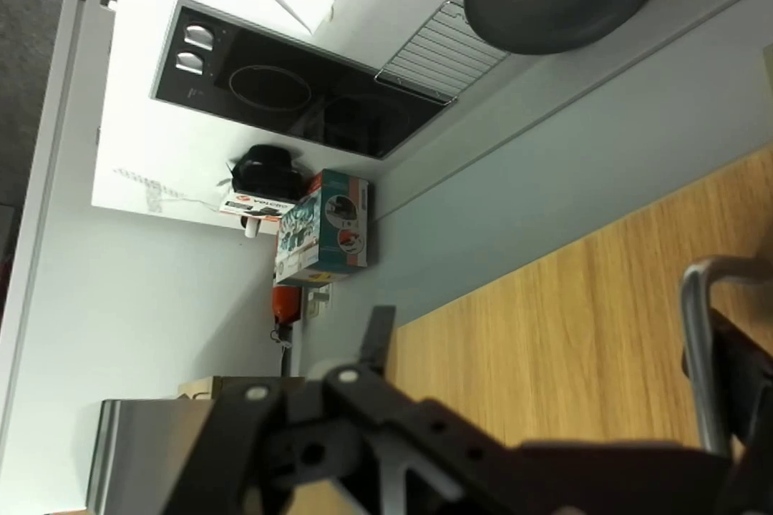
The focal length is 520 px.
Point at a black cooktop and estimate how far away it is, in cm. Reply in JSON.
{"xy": [241, 74], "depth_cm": 93.4}
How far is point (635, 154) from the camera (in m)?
0.750
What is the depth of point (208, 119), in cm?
108.5
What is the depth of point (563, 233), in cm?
84.3
